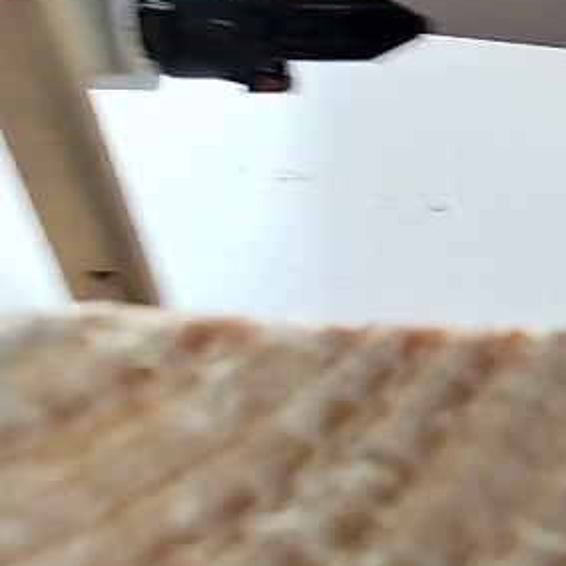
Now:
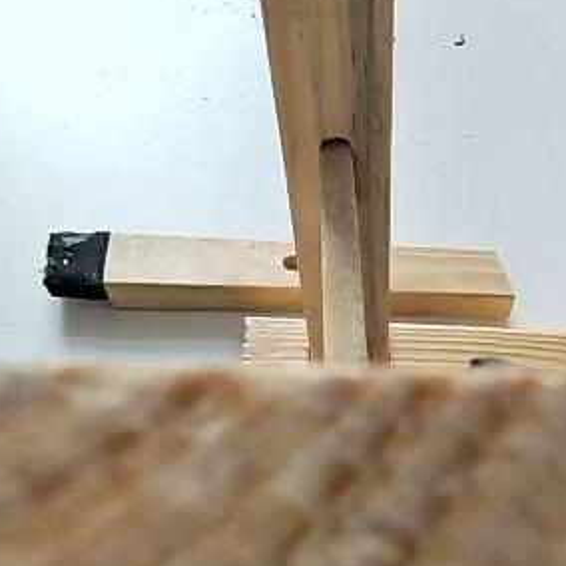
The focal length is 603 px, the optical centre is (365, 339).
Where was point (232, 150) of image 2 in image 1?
[253, 298]
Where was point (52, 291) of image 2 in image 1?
hidden
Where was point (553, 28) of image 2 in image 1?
[523, 198]
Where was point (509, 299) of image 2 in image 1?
hidden
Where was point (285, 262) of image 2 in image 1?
hidden
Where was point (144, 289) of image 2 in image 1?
hidden
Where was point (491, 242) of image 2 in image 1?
hidden
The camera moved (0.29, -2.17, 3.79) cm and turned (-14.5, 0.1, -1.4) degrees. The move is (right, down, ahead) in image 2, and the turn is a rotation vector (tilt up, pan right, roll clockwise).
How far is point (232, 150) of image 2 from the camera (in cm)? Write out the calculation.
Same point in image 1: (253, 298)
Lens distortion: small
Corrected for the turn = (253, 298) rotated by (14.5, -0.1, 1.4) degrees = (249, 136)
Disparity in x = 249 − 232 = 17 px
Pixels from centre = 249 − 365 = -116 px
Depth = (focal length × move right − pixels from centre × move ahead) / disparity = (603 × 0.29 − (-116) × 3.79) / 17 = (174.87 − (-439.64)) / 17 = 614.51 / 17 = 36.1 cm
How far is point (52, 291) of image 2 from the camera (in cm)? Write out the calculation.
Same point in image 1: hidden, so can't triangulate
Depth ≈ 28.6 cm
